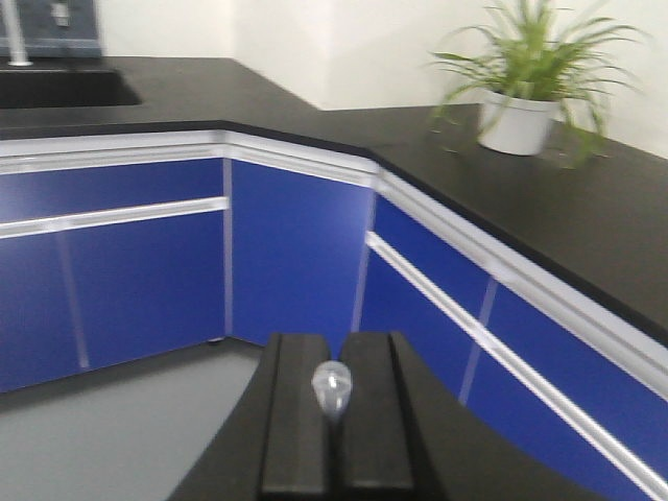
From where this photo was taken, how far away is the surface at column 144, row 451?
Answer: About 1.22m.
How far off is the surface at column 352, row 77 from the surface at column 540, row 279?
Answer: Looks like 0.80m.
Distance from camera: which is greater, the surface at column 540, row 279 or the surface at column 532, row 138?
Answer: The surface at column 532, row 138 is further away.
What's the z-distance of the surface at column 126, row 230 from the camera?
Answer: Roughly 1.24m from the viewpoint.
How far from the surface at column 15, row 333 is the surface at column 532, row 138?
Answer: ~1.28m
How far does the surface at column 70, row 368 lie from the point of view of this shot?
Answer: Estimated at 1.33m.
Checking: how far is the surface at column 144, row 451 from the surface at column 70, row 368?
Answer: Roughly 0.30m in a straight line.
